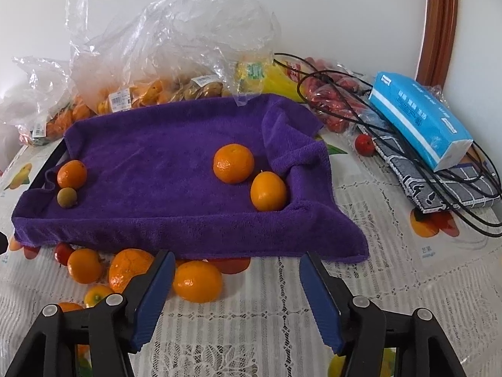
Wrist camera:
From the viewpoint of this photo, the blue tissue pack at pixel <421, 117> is 21 centimeters away.
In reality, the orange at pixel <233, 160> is 4 centimeters wide.
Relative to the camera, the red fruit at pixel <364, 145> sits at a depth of 25 centimeters.
